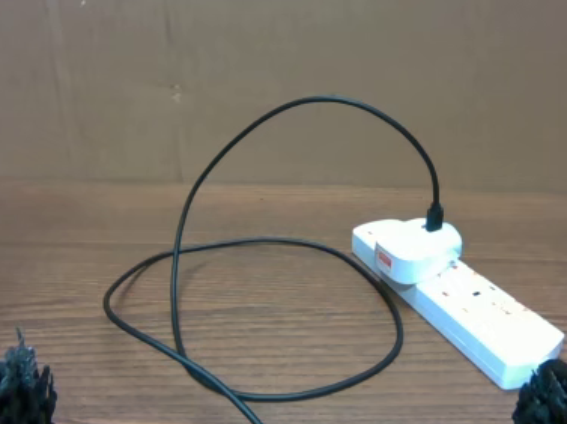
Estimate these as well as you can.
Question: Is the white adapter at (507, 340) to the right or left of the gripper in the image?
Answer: right

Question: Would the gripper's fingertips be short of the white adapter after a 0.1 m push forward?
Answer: yes

